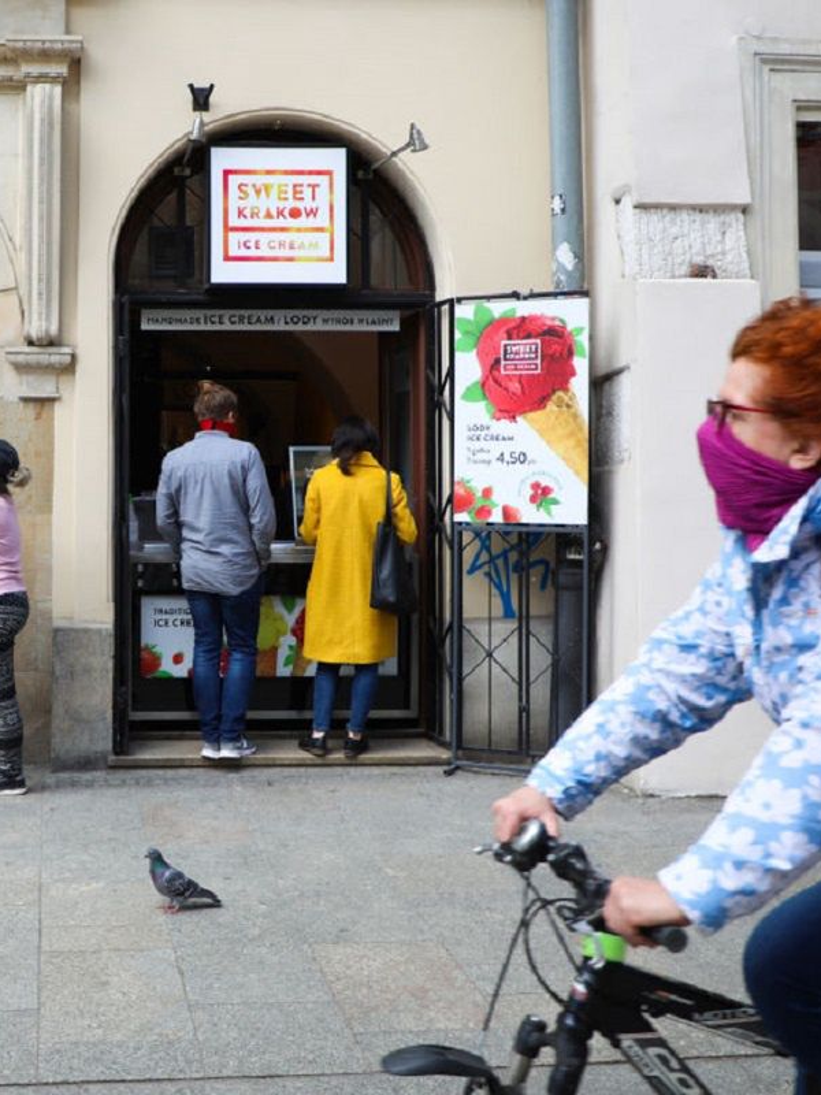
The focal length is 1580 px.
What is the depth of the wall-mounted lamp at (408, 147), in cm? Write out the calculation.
Endpoints: (364, 177), (417, 125)
Actual size ≈ 39.6 cm
Size in pixels = √((417 - 364)² + (177 - 125)²) = 74 px
Depth = focal length · actual size / size in pixels = 1580 · 39.6 / 74 = 845.5 cm
